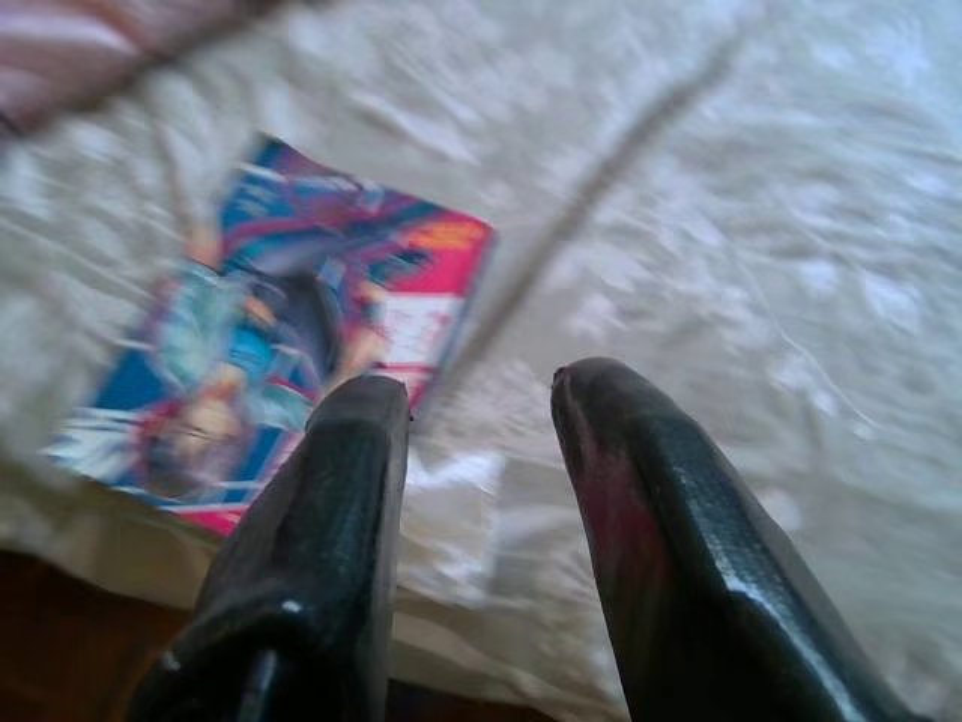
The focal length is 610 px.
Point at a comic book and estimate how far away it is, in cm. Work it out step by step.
Pixel: (332, 277)
Edges: (175, 513), (393, 191)
Size in pixels = √((393 - 175)² + (513 - 191)²) = 389 px
Real size ≈ 20.6 cm
Depth = focal length · real size / size in pixels = 610 · 20.6 / 389 = 32.3 cm
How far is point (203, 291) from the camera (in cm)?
31.9
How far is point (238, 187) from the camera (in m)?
0.343
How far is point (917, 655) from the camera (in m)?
0.268
